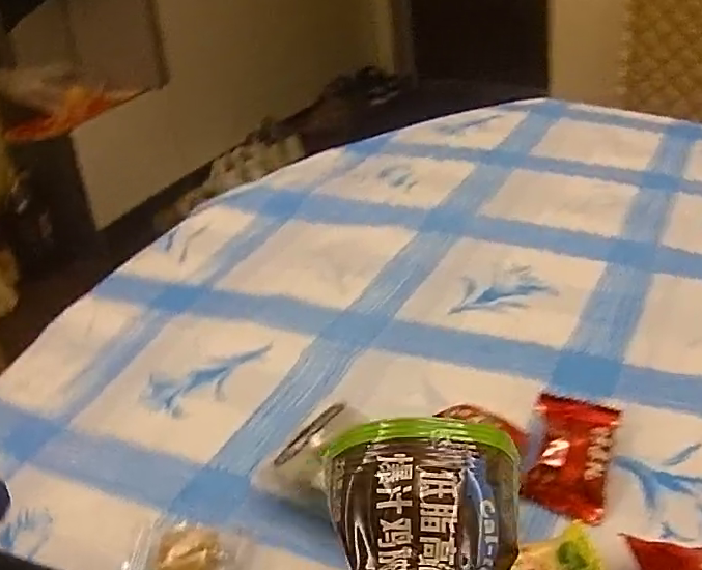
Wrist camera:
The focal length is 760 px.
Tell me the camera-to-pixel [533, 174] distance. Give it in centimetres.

53 cm

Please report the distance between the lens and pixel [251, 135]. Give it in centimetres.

269 cm

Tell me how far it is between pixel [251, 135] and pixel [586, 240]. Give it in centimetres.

236 cm

